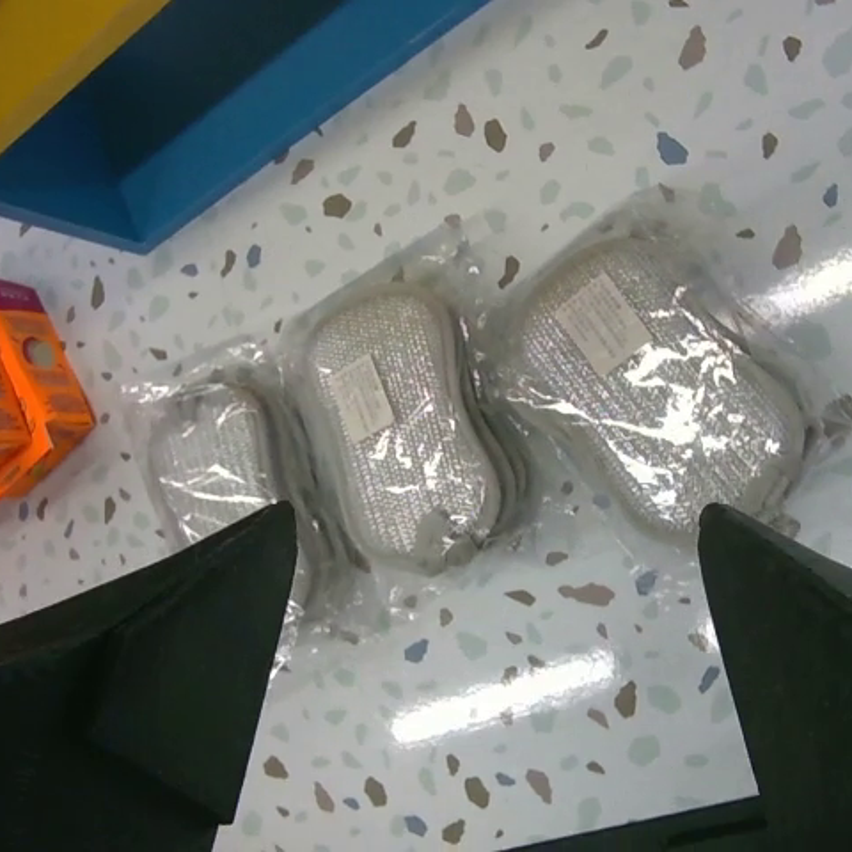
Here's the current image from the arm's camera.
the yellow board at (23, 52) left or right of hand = left
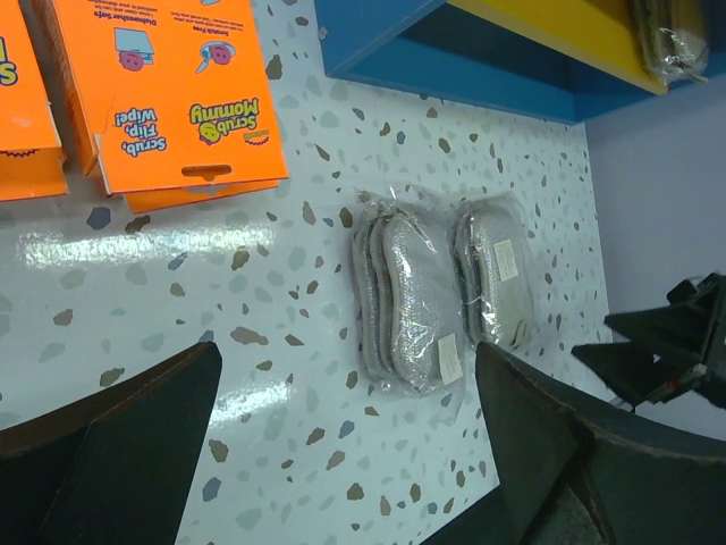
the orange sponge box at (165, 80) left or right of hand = left
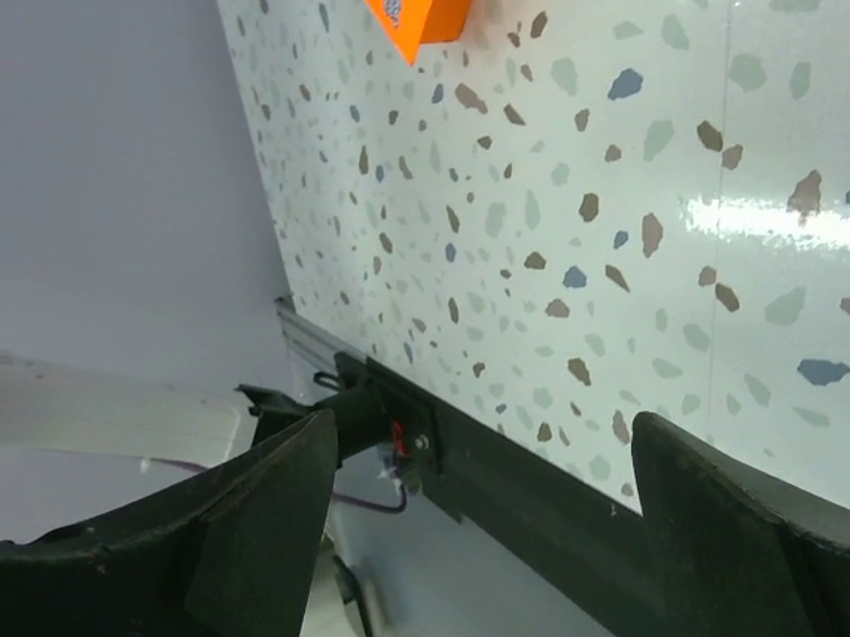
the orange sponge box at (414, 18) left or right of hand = left
